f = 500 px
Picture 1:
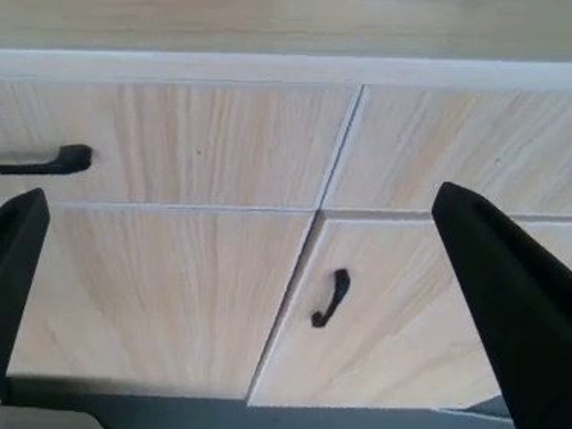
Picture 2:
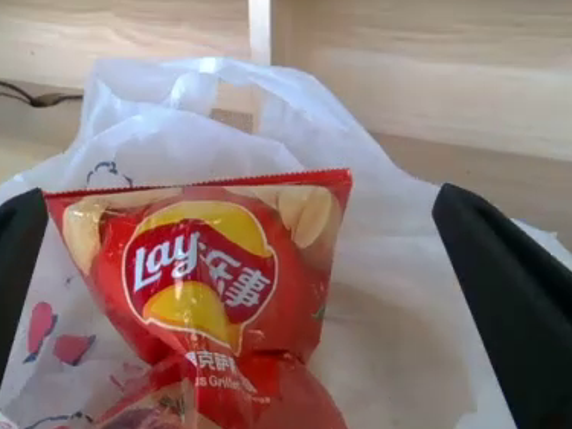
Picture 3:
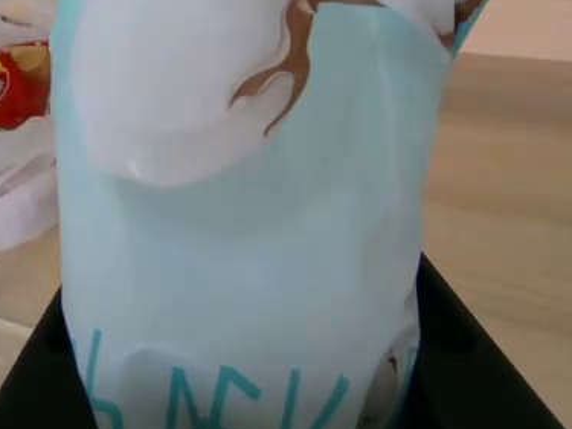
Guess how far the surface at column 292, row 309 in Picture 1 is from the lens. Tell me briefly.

Maybe 60.8 cm.

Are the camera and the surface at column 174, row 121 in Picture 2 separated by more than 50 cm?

no

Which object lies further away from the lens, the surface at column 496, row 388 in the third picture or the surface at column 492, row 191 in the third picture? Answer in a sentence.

The more distant is the surface at column 492, row 191 in the third picture.

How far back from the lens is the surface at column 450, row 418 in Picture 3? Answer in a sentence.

It's 7.4 cm away.

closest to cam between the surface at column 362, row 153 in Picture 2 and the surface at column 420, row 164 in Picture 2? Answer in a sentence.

The surface at column 362, row 153 in Picture 2 is the nearer one.

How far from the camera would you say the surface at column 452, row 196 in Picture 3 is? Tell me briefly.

Somewhere near 48.7 cm.

